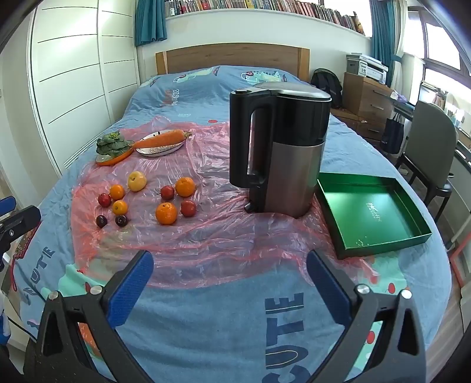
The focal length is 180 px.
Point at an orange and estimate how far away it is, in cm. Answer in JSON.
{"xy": [165, 213], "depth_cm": 33.6}
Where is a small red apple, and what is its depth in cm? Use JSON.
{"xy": [103, 198], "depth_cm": 37.4}
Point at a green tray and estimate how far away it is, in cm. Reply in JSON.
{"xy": [370, 214], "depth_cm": 32.5}
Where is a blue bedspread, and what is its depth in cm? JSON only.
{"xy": [221, 333], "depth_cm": 19.4}
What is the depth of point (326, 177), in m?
0.409
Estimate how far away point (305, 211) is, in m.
0.349
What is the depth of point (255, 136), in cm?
27.2
